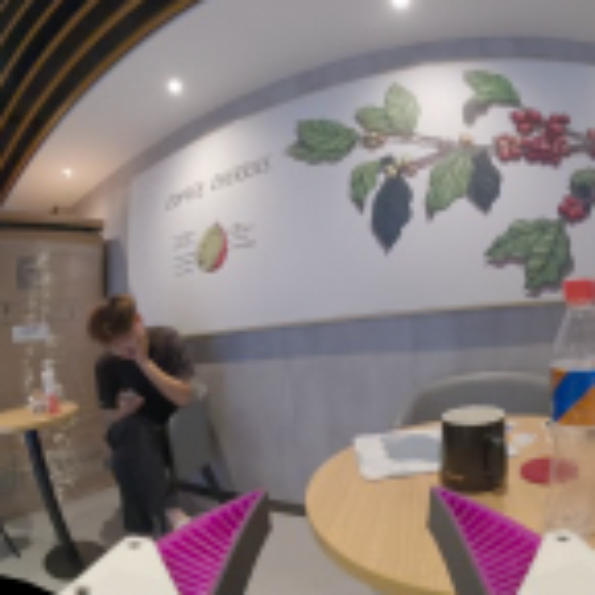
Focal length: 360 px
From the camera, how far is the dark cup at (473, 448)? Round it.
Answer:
Approximately 0.4 meters.
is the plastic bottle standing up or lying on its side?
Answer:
The bottle is standing upright.
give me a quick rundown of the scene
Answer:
It looks like a café with a coffee plant mural across the wall. A round wooden table on the right holds a dark mug, a plastic bottle, a red disc and some white paper or napkins. Someone in dark clothes is sitting by the wall on the left, near another small table.
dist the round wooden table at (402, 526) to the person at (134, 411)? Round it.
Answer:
Approximately 1.4 meters.
